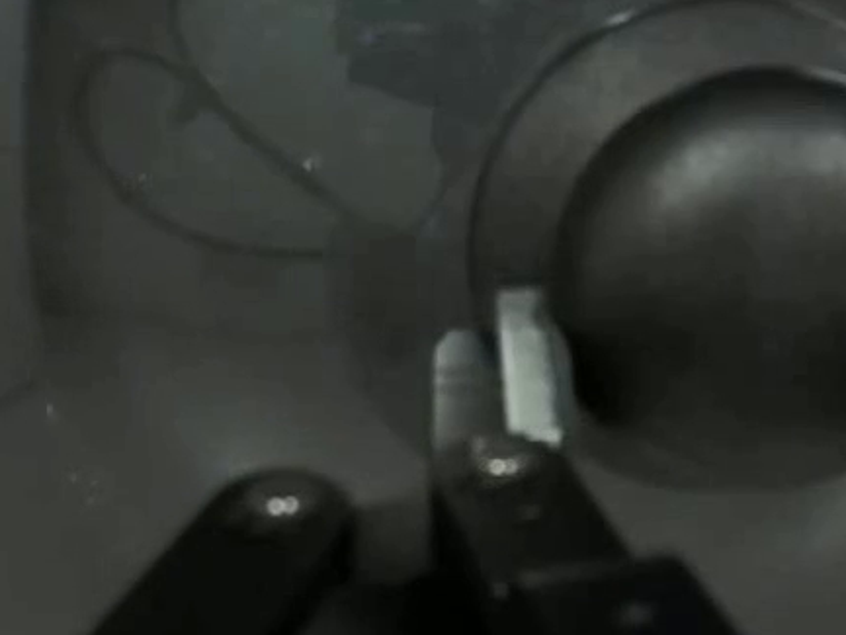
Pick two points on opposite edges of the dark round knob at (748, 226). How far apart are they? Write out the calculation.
Actual size ≈ 4.7 cm
Endpoints: (703, 83), (827, 474)
Apparent size = √((827 - 703)² + (474 - 83)²) = 410 px
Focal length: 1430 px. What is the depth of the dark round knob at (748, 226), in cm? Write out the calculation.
Distance = focal length · actual size / apparent size = 1430 · 4.7 / 410 = 16.4 cm
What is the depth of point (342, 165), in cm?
20.5
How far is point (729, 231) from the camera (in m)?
0.159
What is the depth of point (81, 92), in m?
0.202
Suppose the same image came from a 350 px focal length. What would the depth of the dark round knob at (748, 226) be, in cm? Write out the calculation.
Distance = focal length · actual size / apparent size = 350 · 4.7 / 410 = 4.0 cm
